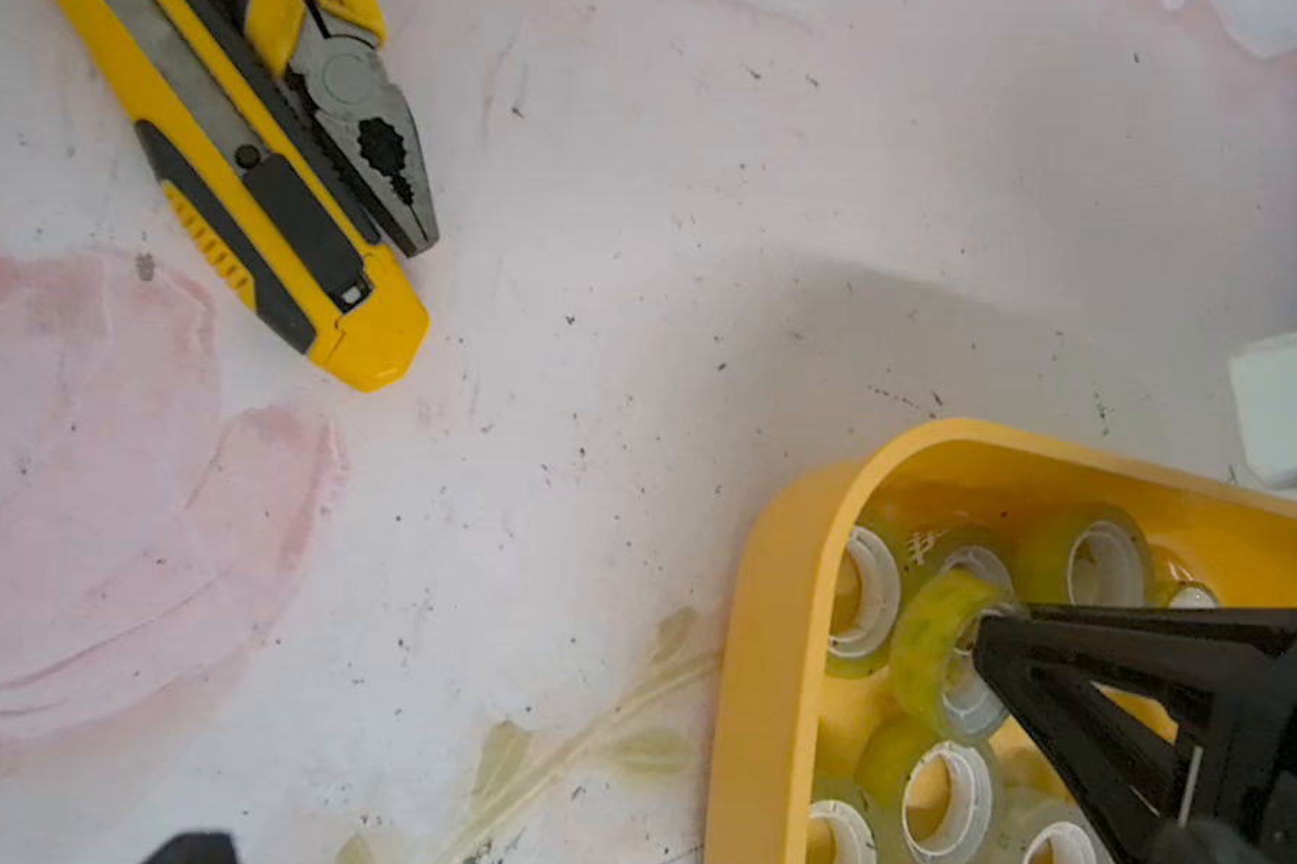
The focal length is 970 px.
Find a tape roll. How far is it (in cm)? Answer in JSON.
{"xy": [929, 781], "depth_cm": 31.1}
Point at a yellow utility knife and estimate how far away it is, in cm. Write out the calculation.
Pixel: (278, 227)
Opposite edges: (125, 107), (237, 30)
Apparent size = √((237 − 125)² + (107 − 30)²) = 136 px
True size ≈ 3.0 cm
Distance = focal length × true size / apparent size = 970 × 3.0 / 136 = 21.4 cm
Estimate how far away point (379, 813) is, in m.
0.241
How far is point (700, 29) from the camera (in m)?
0.313
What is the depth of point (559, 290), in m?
0.280
